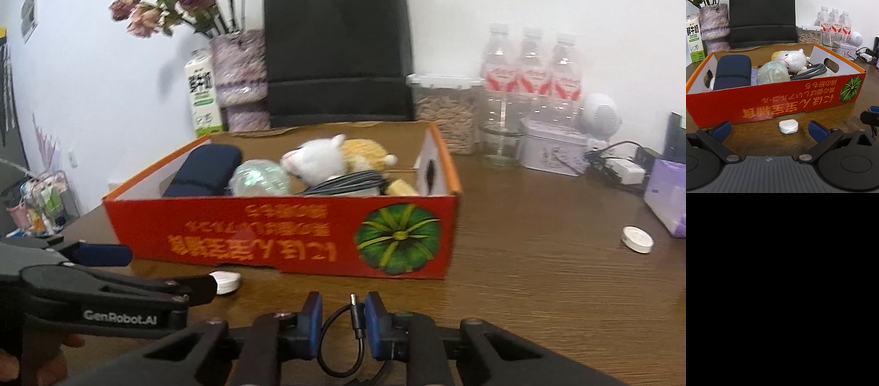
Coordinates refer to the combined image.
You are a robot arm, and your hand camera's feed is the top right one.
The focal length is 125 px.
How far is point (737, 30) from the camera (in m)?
0.427
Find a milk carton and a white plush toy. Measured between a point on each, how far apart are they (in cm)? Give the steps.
Milk carton: at (694, 39), depth ≈ 44.8 cm
White plush toy: at (794, 59), depth ≈ 24.8 cm
Gap in the image plane ≈ 42.2 cm
Depth gap = 44.8 - 24.8 = 20.0 cm
Total distance = √(gap in the image plane² + depth gap²) = √(42.2² + 20.0²) = 46.7 cm
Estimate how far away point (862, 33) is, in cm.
50.6
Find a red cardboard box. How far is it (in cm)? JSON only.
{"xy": [770, 103], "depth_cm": 17.6}
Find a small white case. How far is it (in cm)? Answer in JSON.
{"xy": [788, 126], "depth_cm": 16.8}
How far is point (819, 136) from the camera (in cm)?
11.1
